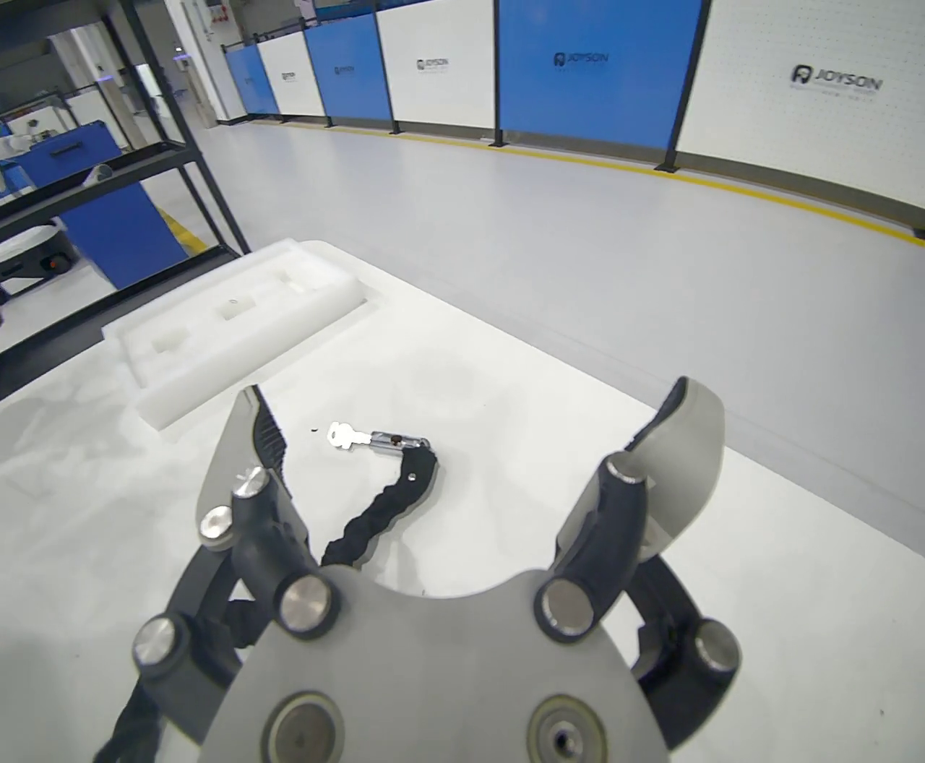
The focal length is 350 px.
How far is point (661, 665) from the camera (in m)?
0.067
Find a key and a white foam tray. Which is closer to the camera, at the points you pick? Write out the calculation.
Key: pixel (342, 436), depth ≈ 35.0 cm
White foam tray: pixel (200, 337), depth ≈ 42.9 cm
Depths: 35.0 < 42.9
Closer to the camera: key
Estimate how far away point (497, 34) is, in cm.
240.7
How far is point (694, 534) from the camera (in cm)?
25.4
